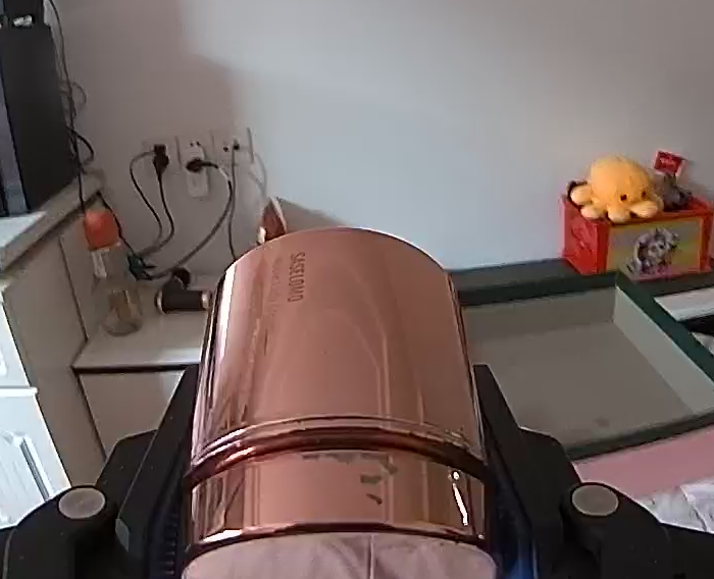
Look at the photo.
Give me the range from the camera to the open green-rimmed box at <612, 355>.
It's 52.4 centimeters away.
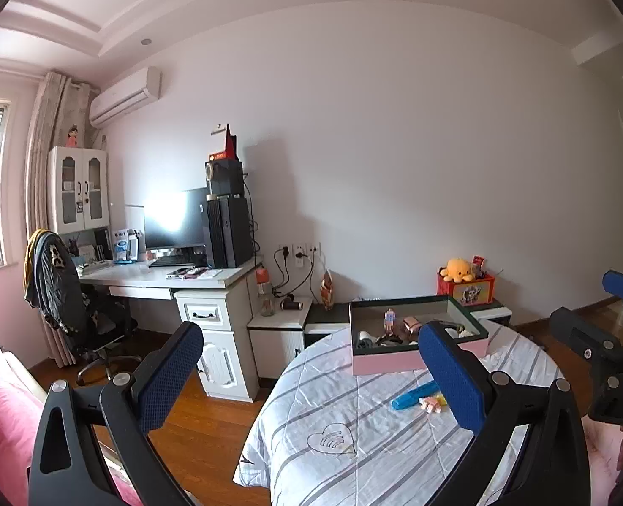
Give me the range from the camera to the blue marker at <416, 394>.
It's 34.5 centimeters away.
